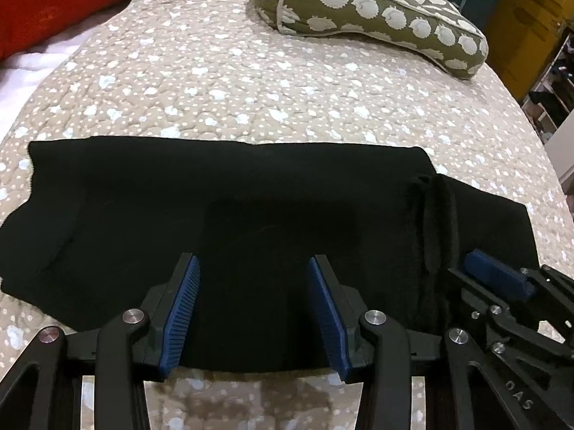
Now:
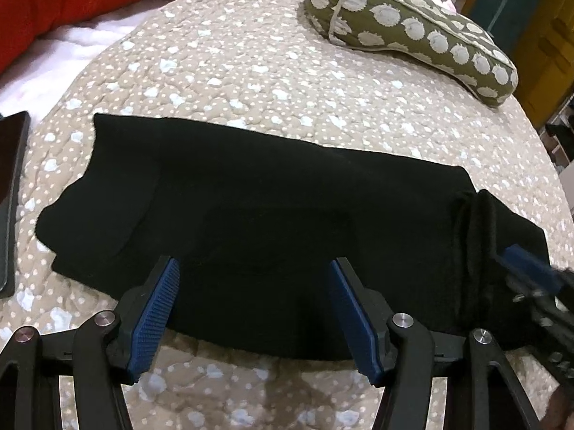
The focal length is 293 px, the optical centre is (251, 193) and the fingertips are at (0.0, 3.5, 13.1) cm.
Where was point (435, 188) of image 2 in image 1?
[387, 175]
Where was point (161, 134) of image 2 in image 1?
[86, 154]
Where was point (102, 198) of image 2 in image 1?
[39, 222]
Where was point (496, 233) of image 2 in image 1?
[458, 221]
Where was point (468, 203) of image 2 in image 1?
[423, 190]
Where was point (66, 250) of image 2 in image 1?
[10, 273]
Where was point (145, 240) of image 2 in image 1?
[71, 258]
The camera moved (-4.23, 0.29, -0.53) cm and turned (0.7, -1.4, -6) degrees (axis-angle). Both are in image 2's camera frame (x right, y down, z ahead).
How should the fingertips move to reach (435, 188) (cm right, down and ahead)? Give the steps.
Same point in image 1: (387, 175)
Lens distortion: too large to triangulate
Estimated depth ≈ 19.7 cm
Right of the camera ≈ 14.4 cm
Down from the camera ≈ -0.4 cm
From the fingertips = (right, down, depth) − fingertips = (14.4, -0.4, 19.7) − (0.0, 3.5, 13.1) = (14.4, -3.9, 6.6) cm
Between the fingers? no
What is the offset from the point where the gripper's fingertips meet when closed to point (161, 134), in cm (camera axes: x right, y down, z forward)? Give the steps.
Same point in image 1: (86, 154)
Lens distortion: too large to triangulate
Estimated depth ≈ 17.3 cm
Right of the camera ≈ -5.6 cm
Down from the camera ≈ -3.6 cm
From the fingertips = (right, down, depth) − fingertips = (-5.6, -3.6, 17.3) − (0.0, 3.5, 13.1) = (-5.6, -7.1, 4.2) cm
Between the fingers? no
